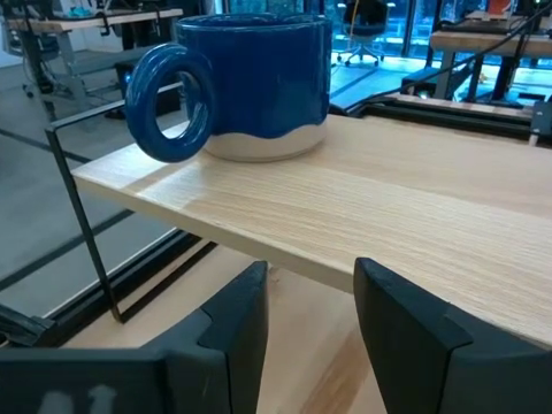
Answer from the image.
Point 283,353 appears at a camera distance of 30.8 cm.
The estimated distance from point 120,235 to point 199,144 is 172.0 cm.
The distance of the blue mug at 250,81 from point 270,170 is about 6.0 cm.
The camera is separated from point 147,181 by 24.6 cm.
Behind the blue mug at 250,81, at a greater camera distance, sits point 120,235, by 157.2 cm.
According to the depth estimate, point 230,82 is 22.9 cm from the camera.
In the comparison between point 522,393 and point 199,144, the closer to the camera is point 522,393.
